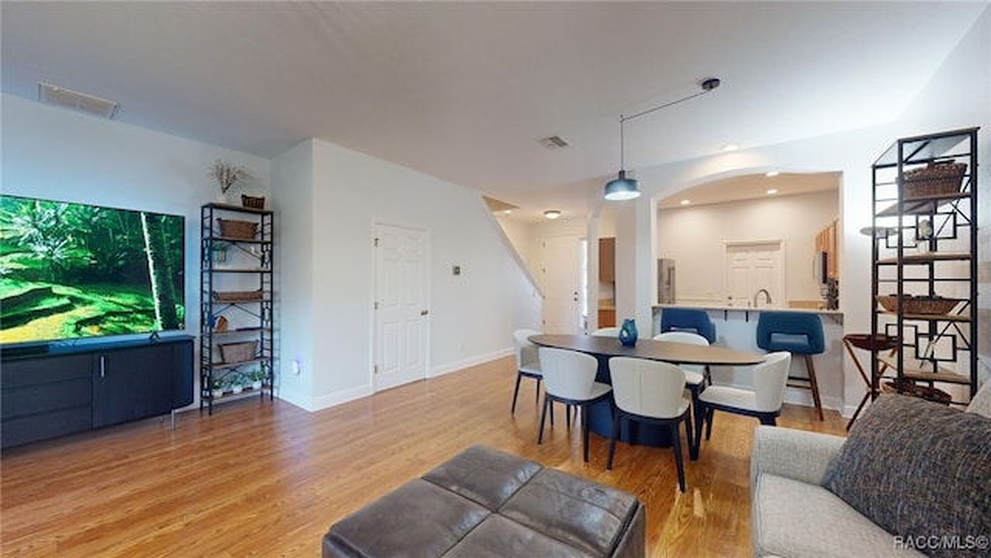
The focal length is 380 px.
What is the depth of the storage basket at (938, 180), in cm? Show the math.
Endpoints: (902, 181), (964, 176)
Real size ≈ 34.6 cm
Size in pixels = √((964 - 902)² + (181 - 176)²) = 62 px
Distance = focal length · real size / size in pixels = 380 · 34.6 / 62 = 212.1 cm
